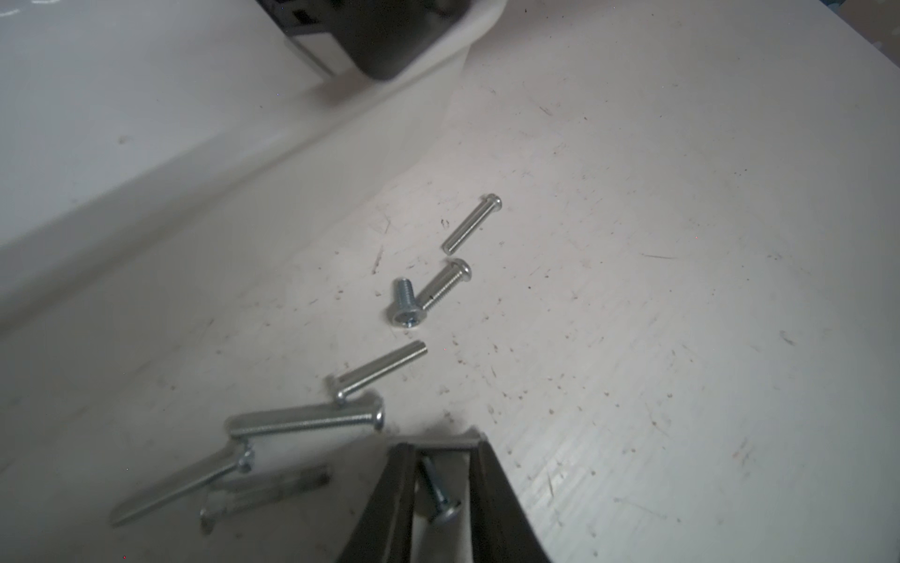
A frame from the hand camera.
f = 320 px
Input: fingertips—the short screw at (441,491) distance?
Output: 1.2 centimeters
